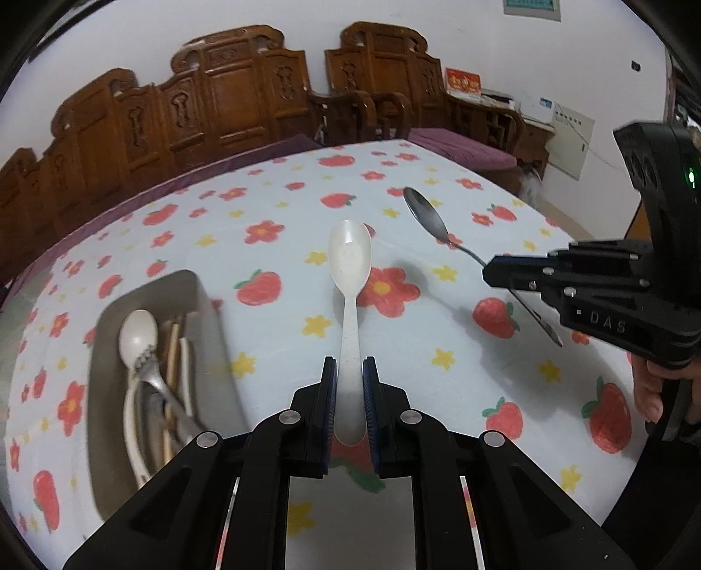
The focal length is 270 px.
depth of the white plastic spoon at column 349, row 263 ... 7.2 inches
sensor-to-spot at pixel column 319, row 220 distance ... 13.8 inches
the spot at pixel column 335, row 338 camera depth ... 8.9 inches
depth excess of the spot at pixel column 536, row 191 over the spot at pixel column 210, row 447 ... 50.2 inches
